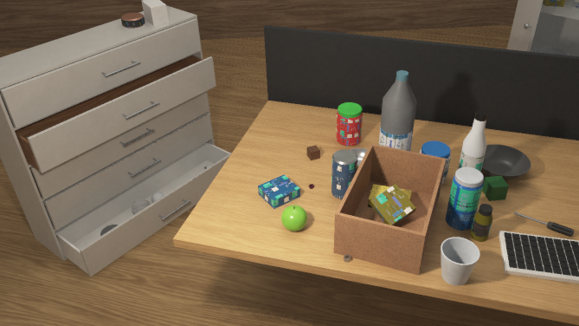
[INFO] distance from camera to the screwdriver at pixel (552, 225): 1.21 m
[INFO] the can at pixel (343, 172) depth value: 1.28 m
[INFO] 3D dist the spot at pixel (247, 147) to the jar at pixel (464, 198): 0.67 m
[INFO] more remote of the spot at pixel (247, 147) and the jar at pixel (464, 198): the spot at pixel (247, 147)
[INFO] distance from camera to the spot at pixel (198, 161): 2.49 m
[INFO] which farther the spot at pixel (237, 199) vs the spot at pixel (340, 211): the spot at pixel (237, 199)
